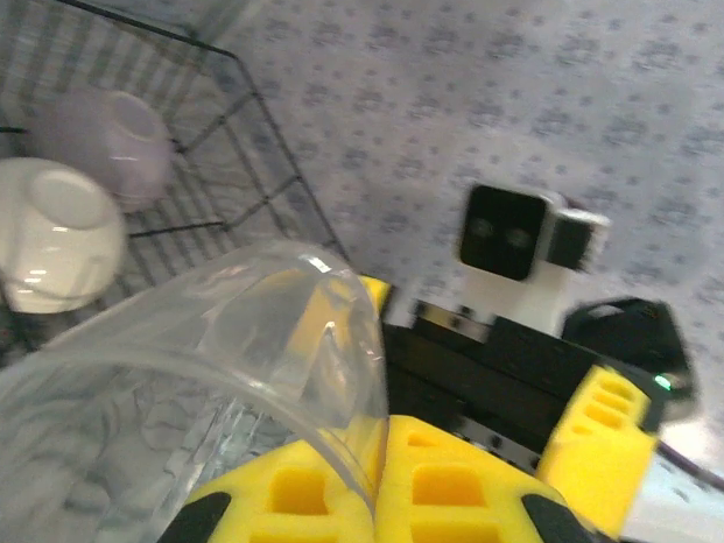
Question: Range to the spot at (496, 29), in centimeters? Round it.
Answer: 58cm.

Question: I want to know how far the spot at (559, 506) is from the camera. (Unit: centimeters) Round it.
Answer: 6cm.

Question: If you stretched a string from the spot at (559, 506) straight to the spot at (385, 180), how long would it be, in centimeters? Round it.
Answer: 66cm.

